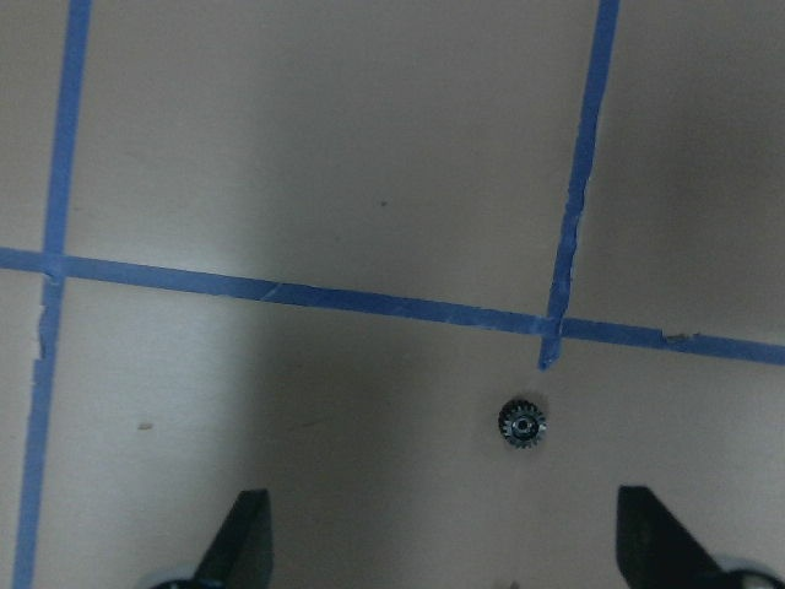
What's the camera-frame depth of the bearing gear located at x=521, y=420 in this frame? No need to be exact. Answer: It's about 11 in away.
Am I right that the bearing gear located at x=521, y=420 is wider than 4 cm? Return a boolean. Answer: False
